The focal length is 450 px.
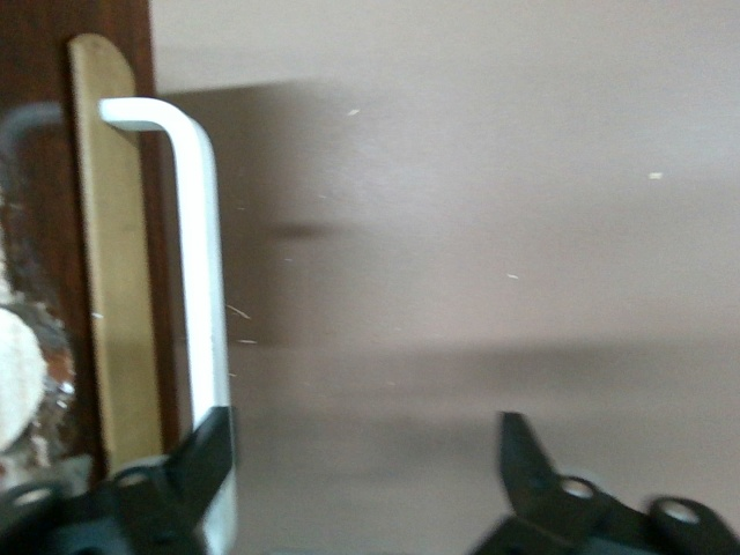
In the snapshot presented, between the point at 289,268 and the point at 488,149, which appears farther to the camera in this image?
the point at 289,268

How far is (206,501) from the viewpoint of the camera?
4.98 inches

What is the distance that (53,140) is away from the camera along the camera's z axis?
16.4 centimetres

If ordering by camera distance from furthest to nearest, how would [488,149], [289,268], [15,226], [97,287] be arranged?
[289,268]
[488,149]
[97,287]
[15,226]

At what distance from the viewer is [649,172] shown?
10.08 inches

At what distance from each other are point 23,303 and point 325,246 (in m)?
0.16

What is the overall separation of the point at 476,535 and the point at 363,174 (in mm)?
243

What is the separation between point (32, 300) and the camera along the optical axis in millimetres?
156

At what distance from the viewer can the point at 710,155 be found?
0.824ft

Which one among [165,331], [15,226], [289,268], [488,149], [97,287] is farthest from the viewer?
[289,268]

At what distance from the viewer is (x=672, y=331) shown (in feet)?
0.86

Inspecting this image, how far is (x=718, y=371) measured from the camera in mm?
263

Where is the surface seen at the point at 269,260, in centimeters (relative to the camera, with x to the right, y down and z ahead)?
(-6.6, -1.4, 28.7)

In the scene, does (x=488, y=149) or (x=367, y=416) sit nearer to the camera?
(x=488, y=149)

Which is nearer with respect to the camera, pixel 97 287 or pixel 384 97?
pixel 97 287

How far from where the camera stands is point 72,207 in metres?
0.17

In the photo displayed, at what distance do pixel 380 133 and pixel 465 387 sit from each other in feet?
0.54

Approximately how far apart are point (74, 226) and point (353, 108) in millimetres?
167

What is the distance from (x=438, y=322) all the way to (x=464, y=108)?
0.13 m

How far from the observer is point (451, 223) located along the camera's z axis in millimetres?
272

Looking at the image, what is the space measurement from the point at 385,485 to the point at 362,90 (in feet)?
0.82

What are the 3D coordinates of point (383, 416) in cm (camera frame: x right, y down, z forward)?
(0.6, 8.6, 28.8)

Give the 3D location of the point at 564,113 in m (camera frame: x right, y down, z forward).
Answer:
(0.111, -0.098, 0.258)
